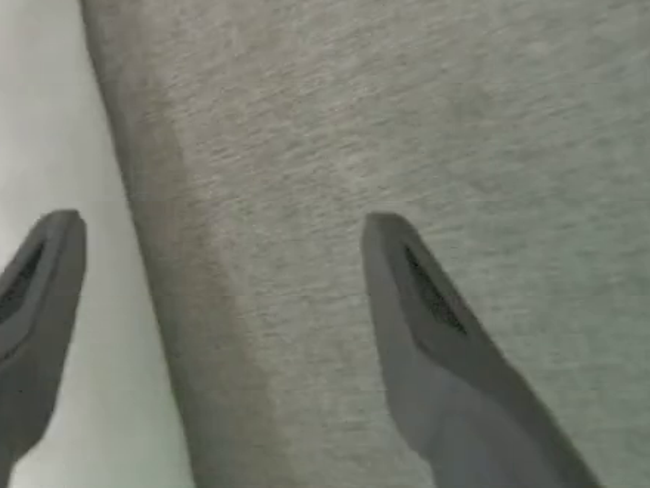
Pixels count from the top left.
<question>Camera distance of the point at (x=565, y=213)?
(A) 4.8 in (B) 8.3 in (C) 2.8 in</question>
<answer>(A) 4.8 in</answer>
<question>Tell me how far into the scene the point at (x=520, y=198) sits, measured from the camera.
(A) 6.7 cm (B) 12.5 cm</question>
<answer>(B) 12.5 cm</answer>
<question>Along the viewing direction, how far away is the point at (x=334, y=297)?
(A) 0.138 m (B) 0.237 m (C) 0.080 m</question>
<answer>(A) 0.138 m</answer>
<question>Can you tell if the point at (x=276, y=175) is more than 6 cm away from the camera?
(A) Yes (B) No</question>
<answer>(A) Yes</answer>
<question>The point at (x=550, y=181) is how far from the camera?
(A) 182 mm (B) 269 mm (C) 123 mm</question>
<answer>(C) 123 mm</answer>
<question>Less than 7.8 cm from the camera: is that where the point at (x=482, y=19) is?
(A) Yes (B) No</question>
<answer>(B) No</answer>
